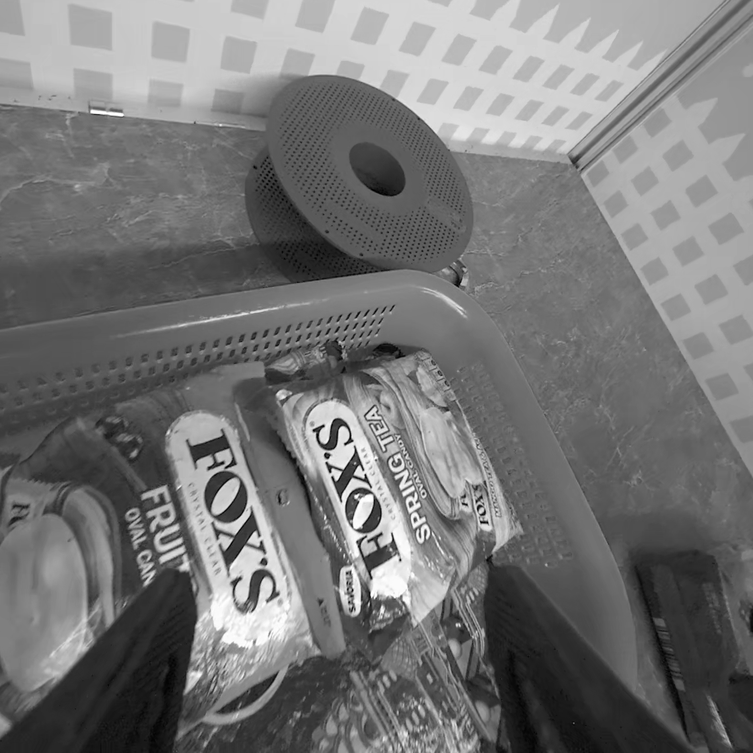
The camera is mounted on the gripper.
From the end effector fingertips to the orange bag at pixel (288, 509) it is 12.5 cm.
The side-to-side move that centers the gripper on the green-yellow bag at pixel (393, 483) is 3.3 cm right.
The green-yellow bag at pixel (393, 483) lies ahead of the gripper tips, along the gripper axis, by 12.0 cm.
